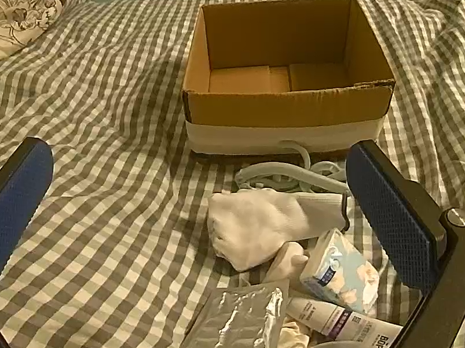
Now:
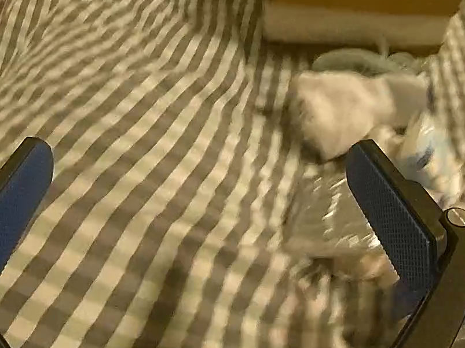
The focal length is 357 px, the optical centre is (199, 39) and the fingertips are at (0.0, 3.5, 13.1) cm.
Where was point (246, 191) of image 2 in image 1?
[149, 307]
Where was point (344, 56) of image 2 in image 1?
[264, 170]
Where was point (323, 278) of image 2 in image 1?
out of view
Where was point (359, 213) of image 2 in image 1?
[250, 330]
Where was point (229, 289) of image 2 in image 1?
out of view
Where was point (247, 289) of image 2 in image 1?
out of view
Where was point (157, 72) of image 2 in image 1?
[80, 194]
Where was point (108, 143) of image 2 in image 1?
[25, 266]
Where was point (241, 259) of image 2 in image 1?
out of view
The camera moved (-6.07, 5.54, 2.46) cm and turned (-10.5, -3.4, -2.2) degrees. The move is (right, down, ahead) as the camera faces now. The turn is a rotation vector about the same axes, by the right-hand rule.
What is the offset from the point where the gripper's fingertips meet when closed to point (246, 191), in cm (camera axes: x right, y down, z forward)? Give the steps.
Match in image 1: (149, 307)
Lens distortion: too large to triangulate
Estimated depth ~ 21.5 cm
Right of the camera ~ 3.1 cm
Down from the camera ~ 9.8 cm
Offset = (right, down, depth) - fingertips = (3.1, 9.8, 21.5) - (0.0, 3.5, 13.1) = (3.1, 6.3, 8.4) cm
Between the fingers? no
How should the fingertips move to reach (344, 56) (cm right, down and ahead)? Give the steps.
Match in image 1: (264, 170)
Lens distortion: too large to triangulate
Estimated depth ~ 33.8 cm
Right of the camera ~ 14.6 cm
Down from the camera ~ 1.7 cm
Offset = (right, down, depth) - fingertips = (14.6, 1.7, 33.8) - (0.0, 3.5, 13.1) = (14.6, -1.8, 20.7) cm
Between the fingers? no
